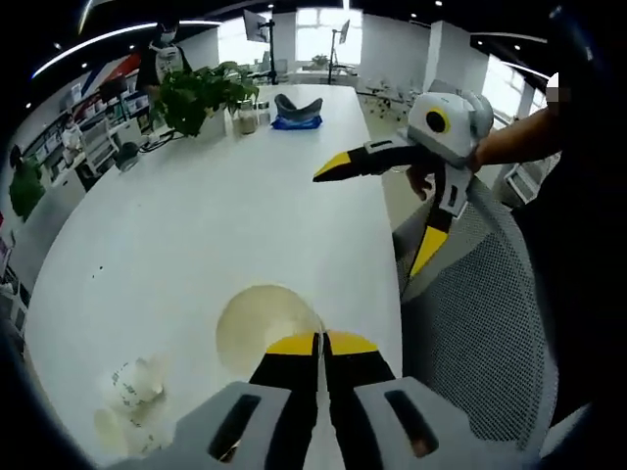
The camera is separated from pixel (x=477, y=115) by 0.13 m.
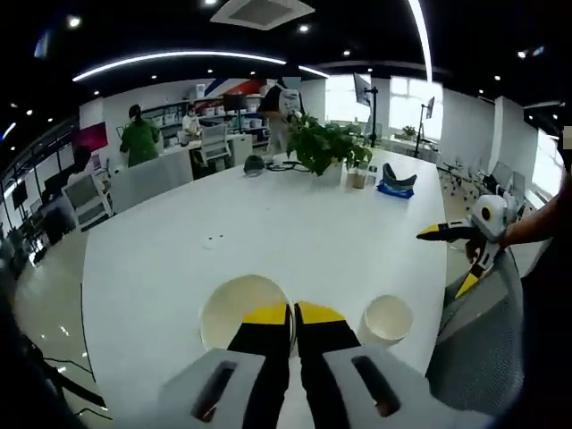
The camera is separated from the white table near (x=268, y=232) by 0.55 m.
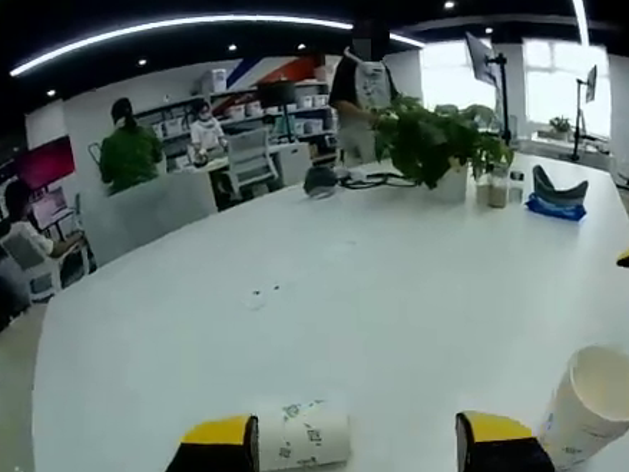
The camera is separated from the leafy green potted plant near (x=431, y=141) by 0.67 m.
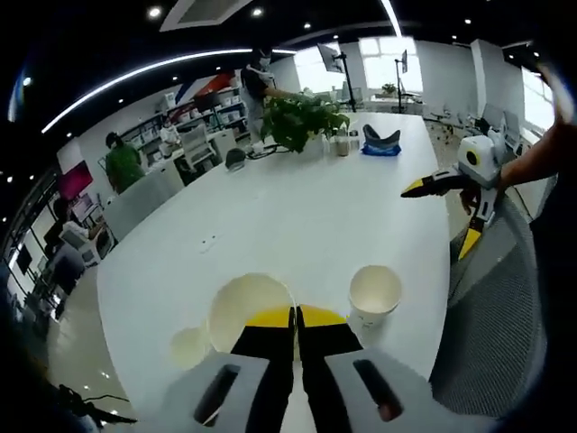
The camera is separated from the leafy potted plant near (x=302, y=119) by 0.68 m.
